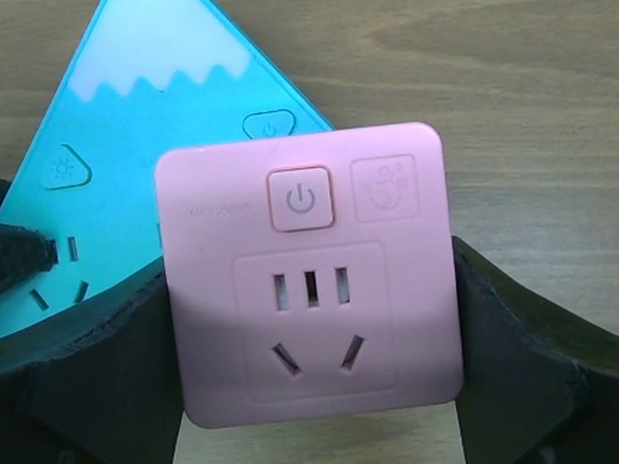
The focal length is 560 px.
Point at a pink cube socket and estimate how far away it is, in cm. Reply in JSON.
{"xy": [308, 257], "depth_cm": 11.2}
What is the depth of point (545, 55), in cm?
21.3
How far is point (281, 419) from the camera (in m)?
0.113
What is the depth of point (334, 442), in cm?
19.3
